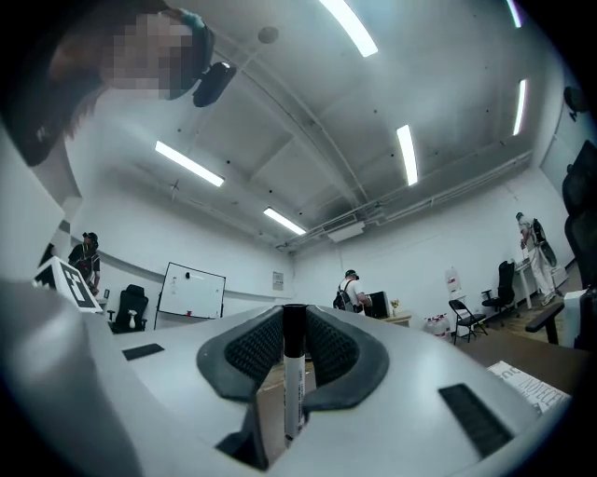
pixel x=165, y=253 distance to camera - 2.175 m
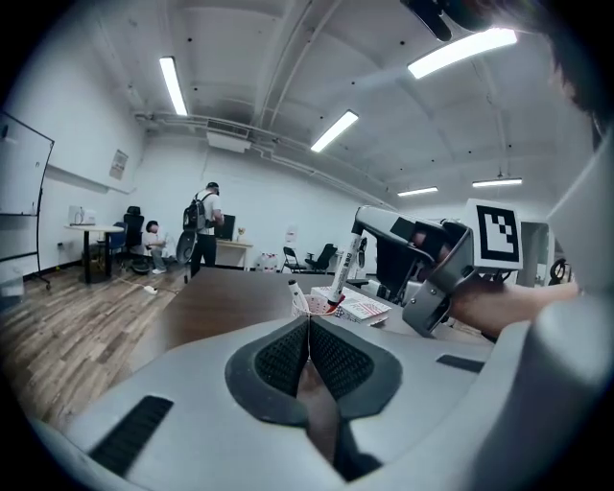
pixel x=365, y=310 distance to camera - 0.403 m
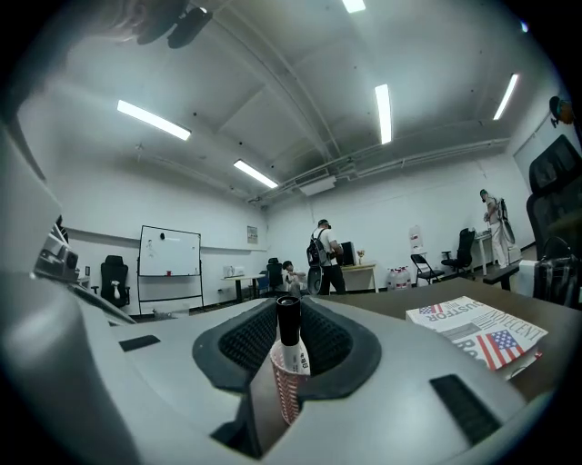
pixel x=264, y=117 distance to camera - 2.112 m
